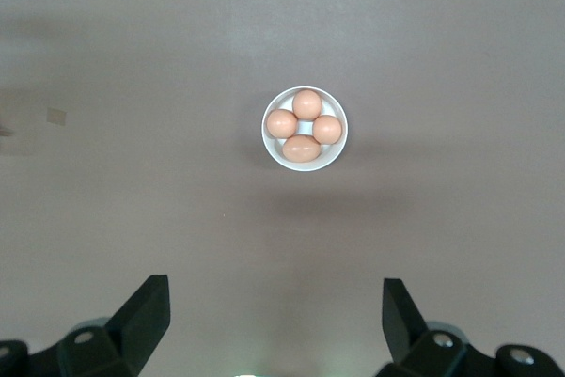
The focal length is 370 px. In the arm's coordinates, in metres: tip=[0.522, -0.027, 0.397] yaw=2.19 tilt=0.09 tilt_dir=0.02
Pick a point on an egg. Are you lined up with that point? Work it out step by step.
Egg: at (302, 149)
Where the gripper would land: (305, 148)
Error right in the picture ~ -0.004 m
Error up in the picture ~ -0.001 m
Picture right, in the arm's axes = (cos(yaw), sin(yaw)) = (cos(2.19), sin(2.19)) = (-0.580, 0.814)
Picture up, in the arm's axes = (-sin(yaw), cos(yaw)) = (-0.814, -0.580)
Move = error right * picture right + error up * picture up = -0.004 * (-0.580, 0.814) + (-0.001) * (-0.814, -0.580) = (0.003, -0.003) m
New position = tip + move = (0.522, -0.027) + (0.003, -0.003) = (0.525, -0.030) m
Length of the move = sqrt(0.003**2 + (-0.003)**2) = 0.004 m
Lined up (within 0.02 m)? 0.004 < 0.02, so yes
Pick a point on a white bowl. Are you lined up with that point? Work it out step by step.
White bowl: at (283, 102)
Where the gripper would land: (305, 148)
Error right in the picture ~ -0.032 m
Error up in the picture ~ 0.064 m
Picture right, in the arm's axes = (cos(yaw), sin(yaw)) = (cos(2.19), sin(2.19)) = (-0.580, 0.814)
Picture up, in the arm's axes = (-sin(yaw), cos(yaw)) = (-0.814, -0.580)
Move = error right * picture right + error up * picture up = -0.032 * (-0.580, 0.814) + 0.064 * (-0.814, -0.580) = (-0.034, -0.063) m
New position = tip + move = (0.522, -0.027) + (-0.034, -0.063) = (0.488, -0.090) m
Length of the move = sqrt((-0.034)**2 + (-0.063)**2) = 0.072 m
Lined up (within 0.02 m)? 0.072 >= 0.02, so no
